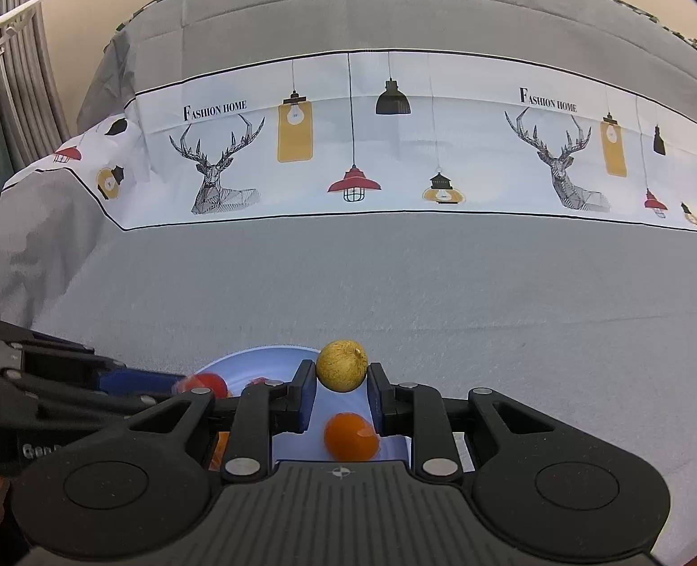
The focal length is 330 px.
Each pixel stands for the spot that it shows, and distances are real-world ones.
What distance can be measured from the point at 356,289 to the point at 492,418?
0.938 feet

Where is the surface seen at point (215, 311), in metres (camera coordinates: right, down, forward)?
(-0.145, 0.031, 0.348)

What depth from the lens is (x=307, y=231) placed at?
0.447m

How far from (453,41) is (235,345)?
0.578 metres

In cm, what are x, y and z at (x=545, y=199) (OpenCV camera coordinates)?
(32.2, -13.8, 47.4)

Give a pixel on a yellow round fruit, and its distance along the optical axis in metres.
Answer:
(342,365), 0.134 metres

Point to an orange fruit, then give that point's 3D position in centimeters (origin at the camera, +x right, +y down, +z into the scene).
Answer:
(351, 437), at (0.2, 10.2, 20.8)

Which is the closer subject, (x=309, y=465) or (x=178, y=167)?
(x=309, y=465)

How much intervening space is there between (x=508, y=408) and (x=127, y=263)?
1.685ft

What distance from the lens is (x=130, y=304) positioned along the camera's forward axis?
36.1cm

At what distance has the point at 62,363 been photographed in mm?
123

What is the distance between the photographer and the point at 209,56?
482 millimetres

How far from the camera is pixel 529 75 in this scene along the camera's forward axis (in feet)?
1.501

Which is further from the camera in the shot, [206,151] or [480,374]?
[206,151]

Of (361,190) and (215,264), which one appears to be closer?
(215,264)

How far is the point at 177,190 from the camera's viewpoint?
55.1cm

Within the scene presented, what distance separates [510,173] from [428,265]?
27.2 centimetres

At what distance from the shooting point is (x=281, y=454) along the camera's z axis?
0.225 metres

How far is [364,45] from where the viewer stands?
0.470m
